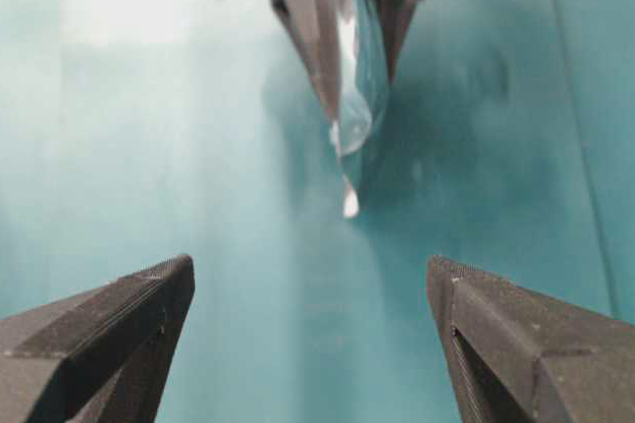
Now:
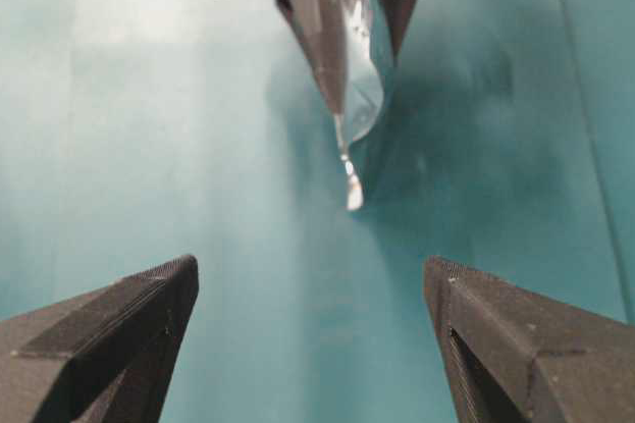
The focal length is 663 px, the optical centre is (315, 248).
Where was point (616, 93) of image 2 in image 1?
[608, 98]
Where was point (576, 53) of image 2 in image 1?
[569, 58]
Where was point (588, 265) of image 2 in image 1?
[581, 269]
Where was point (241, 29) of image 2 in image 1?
[235, 30]
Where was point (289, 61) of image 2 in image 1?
[284, 63]
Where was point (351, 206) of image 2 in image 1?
[347, 212]
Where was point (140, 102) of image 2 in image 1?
[133, 103]
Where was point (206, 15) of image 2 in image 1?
[200, 16]
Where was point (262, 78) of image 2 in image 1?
[256, 80]
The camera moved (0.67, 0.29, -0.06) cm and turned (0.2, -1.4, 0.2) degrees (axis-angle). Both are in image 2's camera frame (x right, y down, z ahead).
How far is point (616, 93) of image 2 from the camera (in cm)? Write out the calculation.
In image 1: (608, 98)
Lens distortion: small
Corrected for the turn = (608, 98) rotated by (-0.2, 1.4, -0.2) degrees = (627, 98)
Disparity in x = 627 - 616 = 11 px
Pixels from centre = 627 - 315 = 312 px
Depth = (focal length × move right - pixels from centre × move ahead) / disparity = (663 × 0.67 - 312 × (-0.06)) / 11 = (444.21 - (-18.72)) / 11 = 462.93 / 11 = 42.1 cm
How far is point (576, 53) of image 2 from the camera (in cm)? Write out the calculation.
In image 1: (569, 58)
Lens distortion: small
Corrected for the turn = (569, 58) rotated by (-0.2, 1.4, -0.2) degrees = (587, 58)
Disparity in x = 587 - 576 = 11 px
Pixels from centre = 587 - 315 = 272 px
Depth = (focal length × move right - pixels from centre × move ahead) / disparity = (663 × 0.67 - 272 × (-0.06)) / 11 = (444.21 - (-16.32)) / 11 = 460.53 / 11 = 41.9 cm
